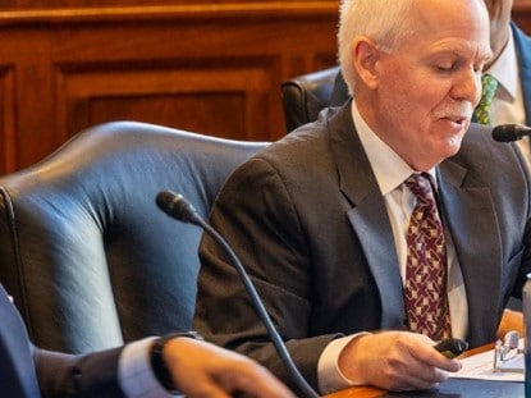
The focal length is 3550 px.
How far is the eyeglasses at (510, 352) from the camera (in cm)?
429.7
